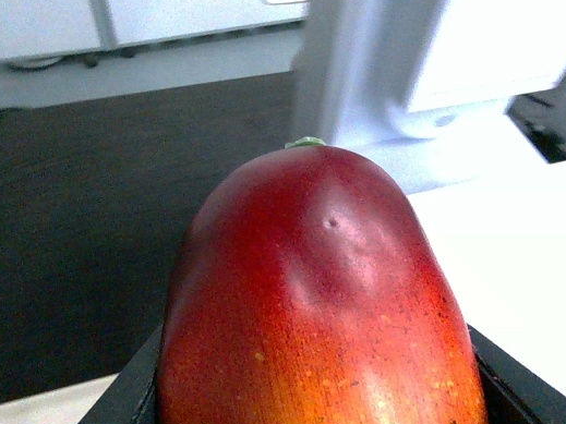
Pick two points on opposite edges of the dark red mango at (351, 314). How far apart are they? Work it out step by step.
Physical size: about 5.2 cm
Edge pixels: (167, 314), (461, 314)
Size in pixels = 461 - 167 = 294 px
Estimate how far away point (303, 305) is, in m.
0.071
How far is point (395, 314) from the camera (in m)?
0.072
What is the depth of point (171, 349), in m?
0.076
